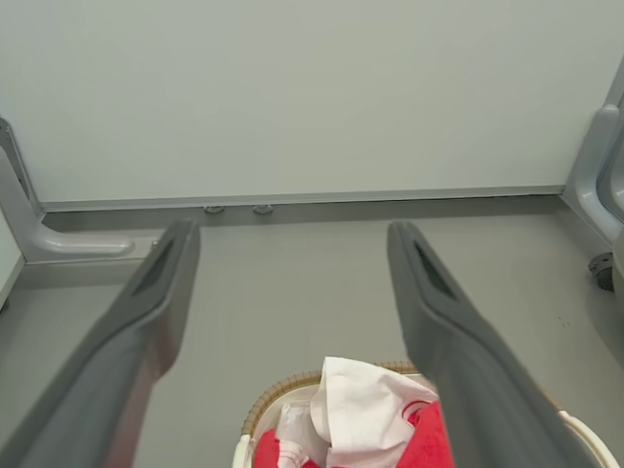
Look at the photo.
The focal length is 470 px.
the point at (516,160) camera distance: 86.1 centimetres.
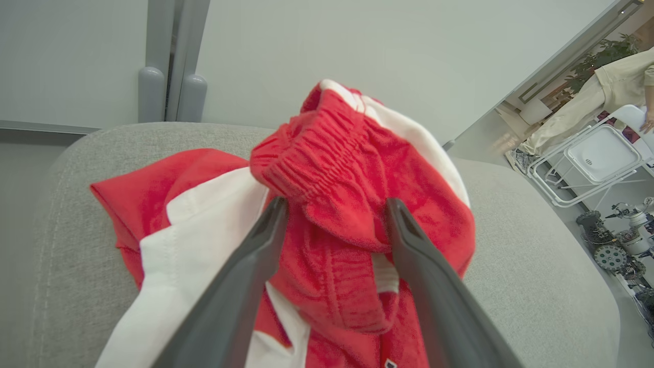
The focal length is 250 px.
the point at (314,58) camera distance: 51.5 centimetres.
